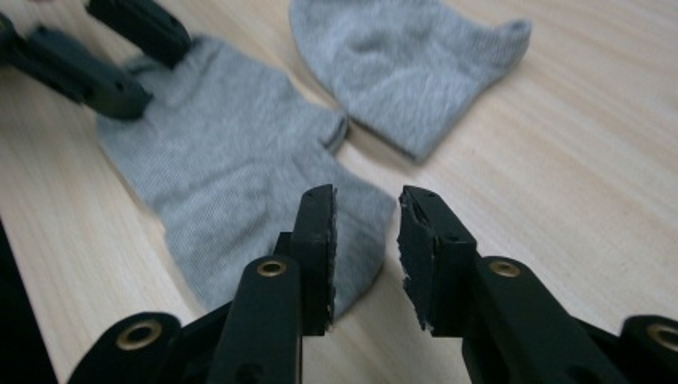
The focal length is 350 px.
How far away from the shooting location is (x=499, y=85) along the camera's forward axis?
15.4 cm

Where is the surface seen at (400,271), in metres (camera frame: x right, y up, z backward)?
(0.020, -0.026, -0.112)

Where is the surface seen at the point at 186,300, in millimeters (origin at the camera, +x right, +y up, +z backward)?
(-51, -36, -116)

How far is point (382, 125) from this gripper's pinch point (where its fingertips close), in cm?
3.9

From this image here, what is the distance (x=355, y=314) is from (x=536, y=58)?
0.466 ft

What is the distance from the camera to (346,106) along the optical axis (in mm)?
141

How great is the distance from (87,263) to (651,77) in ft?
0.80

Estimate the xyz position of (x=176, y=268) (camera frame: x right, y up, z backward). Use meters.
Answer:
(-0.058, -0.028, -0.125)

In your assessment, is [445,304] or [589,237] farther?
[589,237]

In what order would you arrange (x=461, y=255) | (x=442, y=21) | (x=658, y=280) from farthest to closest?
(x=442, y=21)
(x=658, y=280)
(x=461, y=255)

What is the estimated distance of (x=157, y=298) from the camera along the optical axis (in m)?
0.12

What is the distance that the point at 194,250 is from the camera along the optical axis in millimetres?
116

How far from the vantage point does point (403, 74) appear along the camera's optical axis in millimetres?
146

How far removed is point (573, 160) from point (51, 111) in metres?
0.23

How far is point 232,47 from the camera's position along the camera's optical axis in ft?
0.56

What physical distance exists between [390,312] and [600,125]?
0.378 ft

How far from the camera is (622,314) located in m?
0.11

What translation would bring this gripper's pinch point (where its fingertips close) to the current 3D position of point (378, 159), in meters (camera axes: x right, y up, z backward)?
(0.007, 0.020, -0.028)

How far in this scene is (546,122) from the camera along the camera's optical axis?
0.471 feet

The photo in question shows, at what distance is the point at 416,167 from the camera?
0.453ft

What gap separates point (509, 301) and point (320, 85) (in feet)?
0.43

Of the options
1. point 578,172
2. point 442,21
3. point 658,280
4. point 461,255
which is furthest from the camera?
point 442,21

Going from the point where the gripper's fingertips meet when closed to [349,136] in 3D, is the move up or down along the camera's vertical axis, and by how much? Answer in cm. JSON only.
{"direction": "up", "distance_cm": 3.0}

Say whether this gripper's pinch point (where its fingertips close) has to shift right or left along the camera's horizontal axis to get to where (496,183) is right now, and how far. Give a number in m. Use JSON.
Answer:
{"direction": "right", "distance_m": 0.051}

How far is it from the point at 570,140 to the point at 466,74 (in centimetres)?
4.9

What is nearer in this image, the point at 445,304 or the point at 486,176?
the point at 445,304
